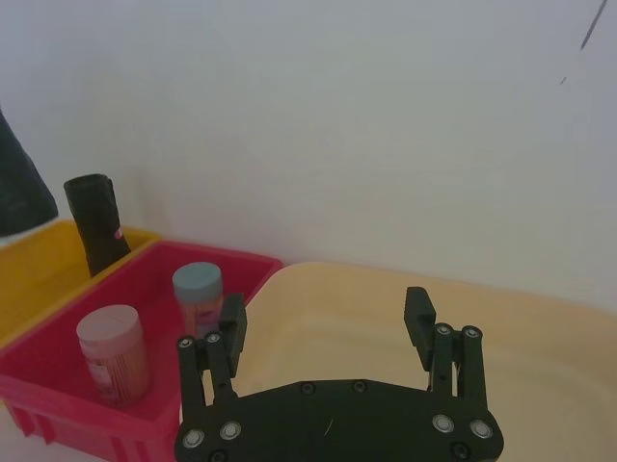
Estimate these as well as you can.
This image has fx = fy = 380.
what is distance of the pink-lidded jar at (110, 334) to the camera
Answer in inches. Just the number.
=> 12.4
